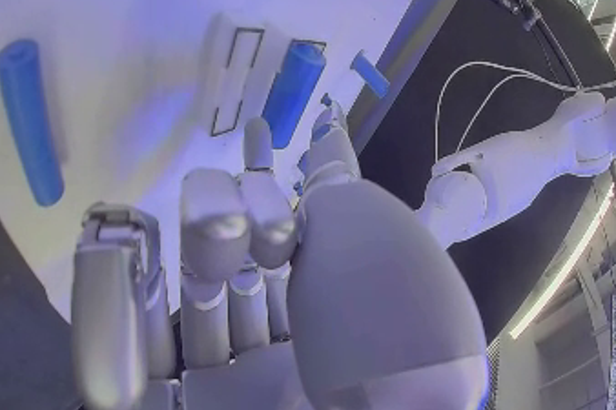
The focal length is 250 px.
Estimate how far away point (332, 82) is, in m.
0.24
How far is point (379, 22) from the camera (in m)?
0.24
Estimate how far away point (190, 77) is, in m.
0.11
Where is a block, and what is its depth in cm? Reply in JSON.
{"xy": [292, 90], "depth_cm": 14.1}
